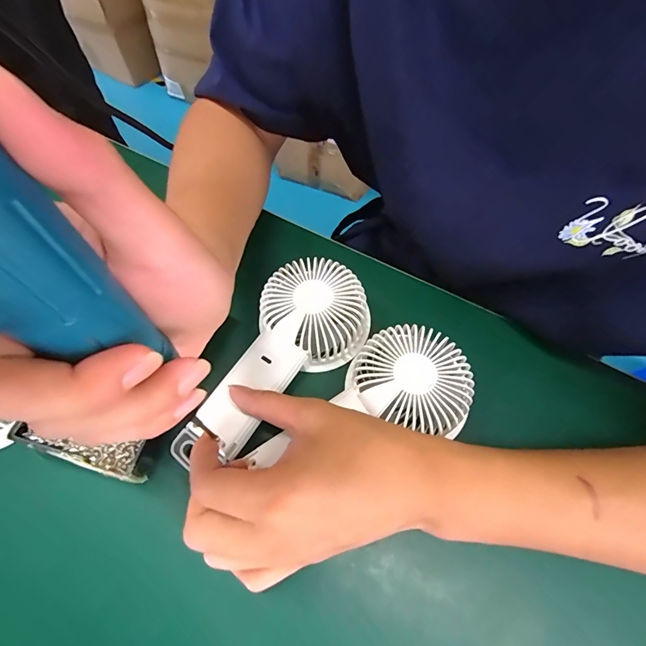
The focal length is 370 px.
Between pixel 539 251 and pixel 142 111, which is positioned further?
pixel 142 111

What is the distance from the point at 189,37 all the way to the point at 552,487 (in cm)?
183.1

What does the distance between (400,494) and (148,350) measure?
140 mm

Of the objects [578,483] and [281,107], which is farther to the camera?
[281,107]

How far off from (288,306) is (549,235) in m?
0.178

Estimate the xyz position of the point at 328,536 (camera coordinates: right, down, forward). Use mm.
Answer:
(3, 104, 178)

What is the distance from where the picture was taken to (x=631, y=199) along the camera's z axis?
0.649 feet

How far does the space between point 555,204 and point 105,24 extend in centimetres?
188.8

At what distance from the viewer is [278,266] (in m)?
0.349

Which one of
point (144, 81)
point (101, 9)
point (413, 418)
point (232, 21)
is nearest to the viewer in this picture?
point (413, 418)

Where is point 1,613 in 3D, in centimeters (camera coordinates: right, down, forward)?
(-34.5, 31.2, 39.4)

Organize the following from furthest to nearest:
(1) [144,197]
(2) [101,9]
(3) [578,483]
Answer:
(2) [101,9] > (3) [578,483] > (1) [144,197]

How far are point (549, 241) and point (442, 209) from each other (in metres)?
0.074

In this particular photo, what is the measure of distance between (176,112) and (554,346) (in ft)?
6.866

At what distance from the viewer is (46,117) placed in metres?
0.083

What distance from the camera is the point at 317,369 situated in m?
0.285

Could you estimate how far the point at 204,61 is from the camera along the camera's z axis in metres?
1.475

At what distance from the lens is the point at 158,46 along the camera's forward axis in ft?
4.690

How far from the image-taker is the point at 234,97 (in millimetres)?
288

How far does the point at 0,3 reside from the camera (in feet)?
1.324

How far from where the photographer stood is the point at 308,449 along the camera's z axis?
0.620 feet

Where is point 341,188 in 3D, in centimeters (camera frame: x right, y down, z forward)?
(7.2, -51.2, 139.7)

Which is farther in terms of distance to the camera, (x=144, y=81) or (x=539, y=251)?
(x=144, y=81)
